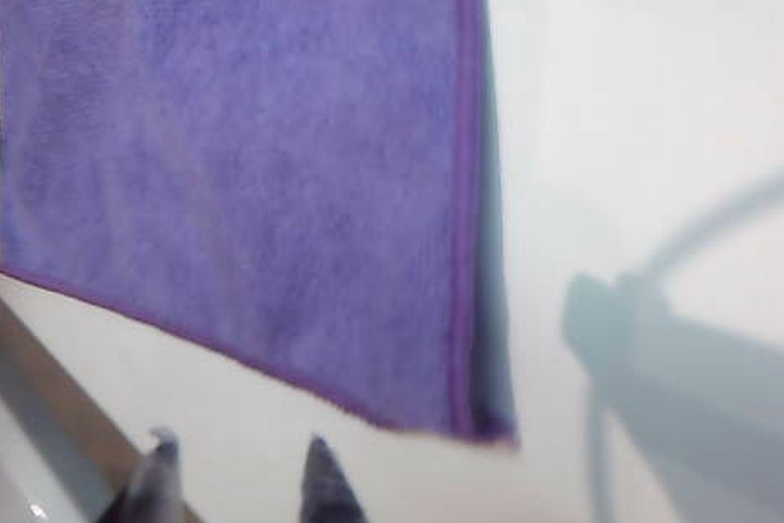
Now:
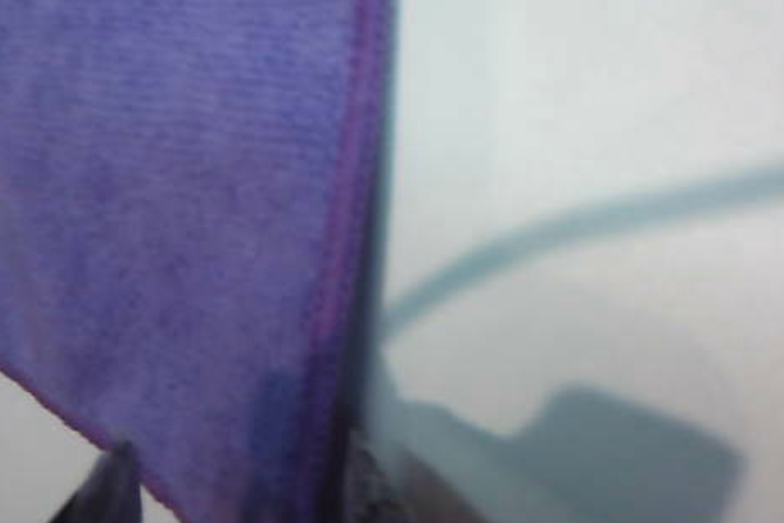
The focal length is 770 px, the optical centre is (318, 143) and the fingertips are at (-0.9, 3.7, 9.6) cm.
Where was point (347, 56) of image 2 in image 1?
[453, 38]
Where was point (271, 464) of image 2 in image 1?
[432, 346]
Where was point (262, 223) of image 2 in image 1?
[406, 171]
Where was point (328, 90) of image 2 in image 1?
[443, 65]
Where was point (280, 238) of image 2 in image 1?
[421, 178]
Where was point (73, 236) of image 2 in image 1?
[263, 215]
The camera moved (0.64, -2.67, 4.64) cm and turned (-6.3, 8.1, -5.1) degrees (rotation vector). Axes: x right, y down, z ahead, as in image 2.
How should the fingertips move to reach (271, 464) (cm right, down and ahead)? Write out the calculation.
Same point in image 1: (432, 346)
Lens distortion: small
Without the rotation = (432, 346) rotated by (6.3, -8.1, 5.1) degrees = (307, 260)
Disparity in y = 260 − 464 = -204 px
Pixels from centre = 260 − 143 = 117 px
Depth = (focal length × move down − pixels from centre × move ahead) ÷ disparity = (770 × (-2.67) − 117 × 4.64) ÷ (-204) = (-2055.9 − 542.88) ÷ (-204) = -2598.78 ÷ (-204) = 12.7 cm
Right of the camera = (x − centre x) × depth ÷ focal length = (271 − 318) × 12.7 ÷ 770 = -0.8 cm
Down from the camera = (y − centre y) × depth ÷ focal length = (464 − 143) × 12.7 ÷ 770 = 5.3 cm
Offset = (right, down, depth) − fingertips = (-0.8, 5.3, 12.7) − (-0.9, 3.7, 9.6) = (0.1, 1.6, 3.1) cm
If I closed now, would that point be between the fingertips? no
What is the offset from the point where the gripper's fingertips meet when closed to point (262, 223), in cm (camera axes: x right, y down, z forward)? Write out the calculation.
Same point in image 1: (406, 171)
Lens distortion: small
Without the rotation = (406, 171) rotated by (6.3, -8.1, 5.1) degrees = (298, 89)
Disparity in y = 89 − 223 = -134 px
Pixels from centre = 89 − 143 = -54 px
Depth = (focal length × move down − pixels from centre × move ahead) ÷ disparity = (770 × (-2.67) − (-54) × 4.64) ÷ (-134) = (-2055.9 − (-250.56)) ÷ (-134) = -1805.34 ÷ (-134) = 13.5 cm
Right of the camera = (x − centre x) × depth ÷ focal length = (262 − 318) × 13.5 ÷ 770 = -1.0 cm
Down from the camera = (y − centre y) × depth ÷ focal length = (223 − 143) × 13.5 ÷ 770 = 1.4 cm
Offset = (right, down, depth) − fingertips = (-1.0, 1.4, 13.5) − (-0.9, 3.7, 9.6) = (-0.1, -2.3, 3.9) cm
If I closed now, would that point be between the fingertips? no
